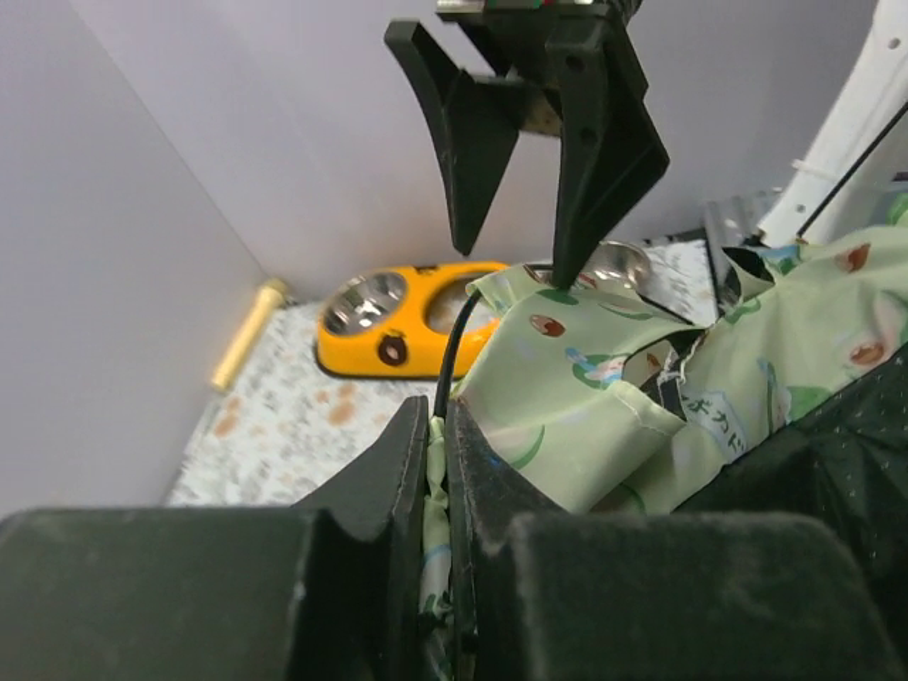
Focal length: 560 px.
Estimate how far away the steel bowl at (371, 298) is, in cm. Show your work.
Physical size: about 13.8 cm
Edges: (325, 327), (402, 276)
Size in the image = sqrt((402 - 325)^2 + (327 - 276)^2) = 92 px
Depth = focal length * physical size / size in the image = 560 * 13.8 / 92 = 84.0 cm
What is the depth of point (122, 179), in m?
0.784
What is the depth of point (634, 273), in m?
0.704
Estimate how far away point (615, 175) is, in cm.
26.0
